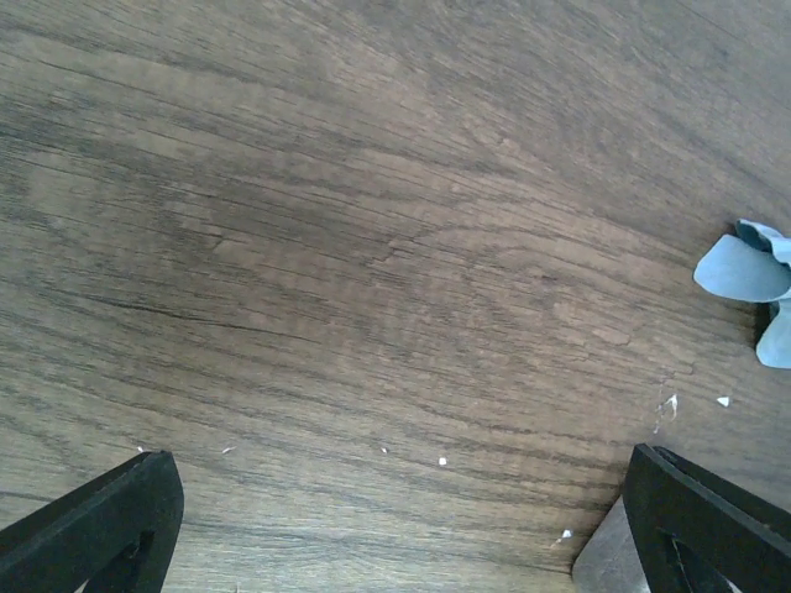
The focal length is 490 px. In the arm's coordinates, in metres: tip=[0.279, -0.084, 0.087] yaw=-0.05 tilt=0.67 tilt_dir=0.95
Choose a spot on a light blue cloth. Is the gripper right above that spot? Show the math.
Light blue cloth: pixel (745, 268)
Where the gripper would land: (315, 425)
Error right in the image ~ 0.209 m
Error up in the image ~ 0.064 m
Image right, in the arm's axes = (cos(yaw), sin(yaw)) = (cos(-0.05), sin(-0.05)) = (0.999, -0.050)
Image up, in the arm's axes = (-sin(yaw), cos(yaw)) = (0.050, 0.999)
Move = error right * image right + error up * image up = 0.209 * (0.999, -0.050) + 0.064 * (0.050, 0.999) = (0.212, 0.053) m
Goal = tip + move = (0.279, -0.084) + (0.212, 0.053) = (0.491, -0.031) m
Distance to move = sqrt(0.212**2 + 0.053**2) = 0.219 m
Lined up (within 0.02 m)? 0.219 >= 0.02, so no
